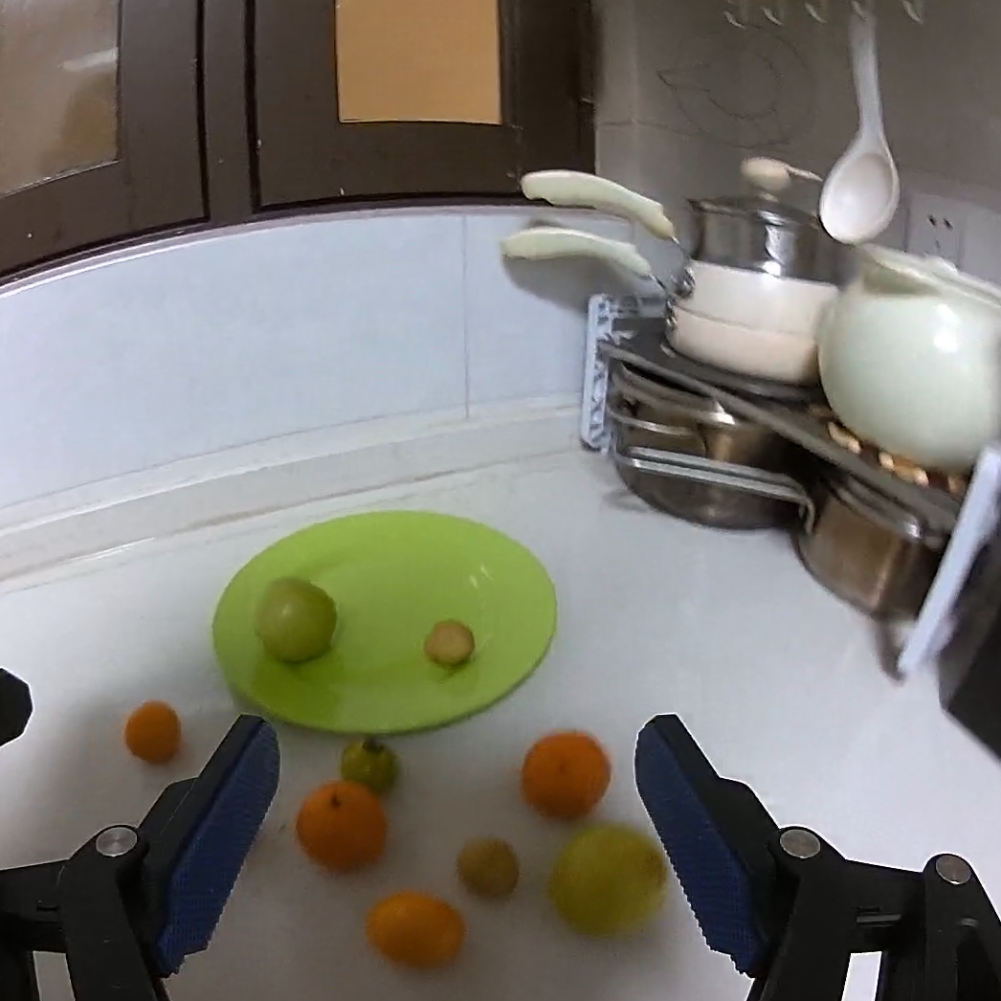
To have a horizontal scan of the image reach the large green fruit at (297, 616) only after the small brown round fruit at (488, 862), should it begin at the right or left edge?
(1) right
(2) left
1
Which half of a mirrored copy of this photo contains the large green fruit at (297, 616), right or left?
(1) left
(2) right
2
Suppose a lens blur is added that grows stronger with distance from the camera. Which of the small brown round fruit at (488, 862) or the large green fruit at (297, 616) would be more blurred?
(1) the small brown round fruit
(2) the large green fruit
2
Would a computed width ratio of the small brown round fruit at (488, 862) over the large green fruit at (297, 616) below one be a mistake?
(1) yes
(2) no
2
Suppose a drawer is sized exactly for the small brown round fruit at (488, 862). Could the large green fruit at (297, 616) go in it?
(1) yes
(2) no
2
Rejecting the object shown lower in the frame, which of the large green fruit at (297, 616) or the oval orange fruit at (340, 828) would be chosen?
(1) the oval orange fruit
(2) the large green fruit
2
